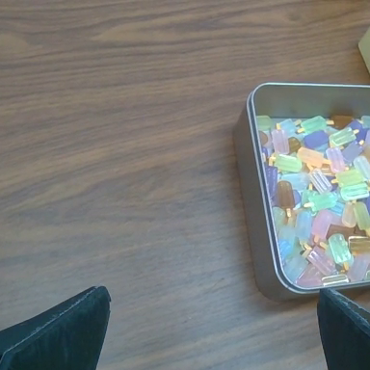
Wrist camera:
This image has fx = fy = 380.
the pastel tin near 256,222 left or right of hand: right
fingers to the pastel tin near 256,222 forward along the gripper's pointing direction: 14.1 centimetres
